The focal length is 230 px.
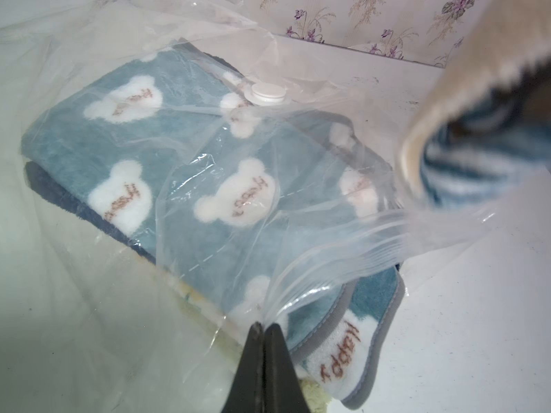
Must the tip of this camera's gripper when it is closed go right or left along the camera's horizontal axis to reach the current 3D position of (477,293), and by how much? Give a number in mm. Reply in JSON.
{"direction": "right", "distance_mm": 284}

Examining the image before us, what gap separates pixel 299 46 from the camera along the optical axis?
53.0cm

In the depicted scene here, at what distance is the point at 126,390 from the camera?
0.201 meters

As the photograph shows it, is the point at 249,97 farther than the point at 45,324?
Yes

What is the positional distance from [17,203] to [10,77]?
0.659ft

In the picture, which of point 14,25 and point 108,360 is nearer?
point 108,360

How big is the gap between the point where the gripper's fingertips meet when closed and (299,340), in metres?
0.087

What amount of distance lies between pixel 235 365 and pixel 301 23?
0.635 m

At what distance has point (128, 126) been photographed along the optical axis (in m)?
0.218

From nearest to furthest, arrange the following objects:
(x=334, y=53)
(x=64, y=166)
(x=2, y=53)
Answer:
1. (x=64, y=166)
2. (x=2, y=53)
3. (x=334, y=53)

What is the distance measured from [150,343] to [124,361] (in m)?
0.024

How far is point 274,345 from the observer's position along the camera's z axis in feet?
0.261

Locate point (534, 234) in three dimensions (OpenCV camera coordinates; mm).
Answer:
(445, 44, 415)

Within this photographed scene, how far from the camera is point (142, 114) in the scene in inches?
8.93

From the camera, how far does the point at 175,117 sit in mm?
234

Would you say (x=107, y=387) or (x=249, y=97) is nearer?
(x=107, y=387)

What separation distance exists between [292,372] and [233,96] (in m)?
0.266

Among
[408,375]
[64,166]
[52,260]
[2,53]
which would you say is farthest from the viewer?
[2,53]

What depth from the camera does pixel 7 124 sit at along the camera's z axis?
0.888 ft

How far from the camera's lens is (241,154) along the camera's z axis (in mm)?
227

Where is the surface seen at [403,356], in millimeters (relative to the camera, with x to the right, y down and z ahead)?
(146, 160, 273)

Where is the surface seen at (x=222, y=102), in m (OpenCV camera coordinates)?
(-0.060, -0.111, 0.259)

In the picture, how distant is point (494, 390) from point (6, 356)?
1.643ft

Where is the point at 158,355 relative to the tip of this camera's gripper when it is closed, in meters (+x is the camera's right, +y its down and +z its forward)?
(-0.107, 0.082, 0.120)

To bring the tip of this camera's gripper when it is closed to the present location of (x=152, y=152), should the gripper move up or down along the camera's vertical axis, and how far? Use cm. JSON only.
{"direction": "up", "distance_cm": 9.6}

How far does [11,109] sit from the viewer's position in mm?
281

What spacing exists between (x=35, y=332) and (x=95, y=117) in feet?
0.639
